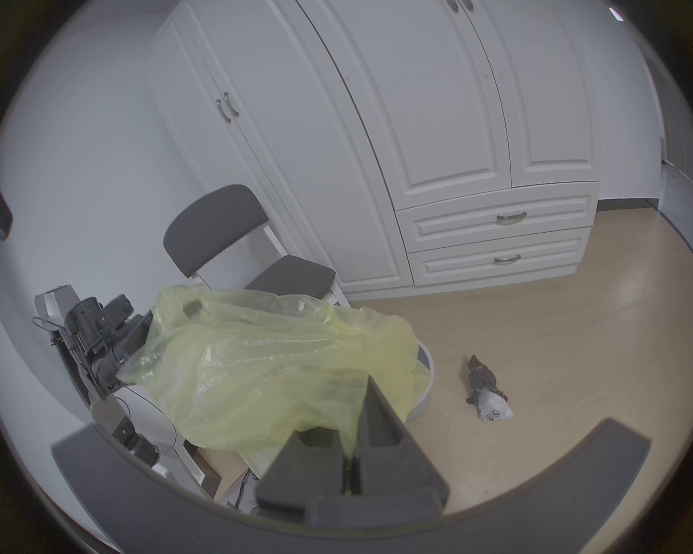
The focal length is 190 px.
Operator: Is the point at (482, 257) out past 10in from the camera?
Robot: yes
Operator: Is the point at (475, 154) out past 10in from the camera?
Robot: yes
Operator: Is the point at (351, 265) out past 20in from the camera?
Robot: yes
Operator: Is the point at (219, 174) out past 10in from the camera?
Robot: yes
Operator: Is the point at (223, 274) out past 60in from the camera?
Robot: no
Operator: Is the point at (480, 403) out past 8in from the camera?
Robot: yes
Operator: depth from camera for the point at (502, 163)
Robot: roughly 15.7in
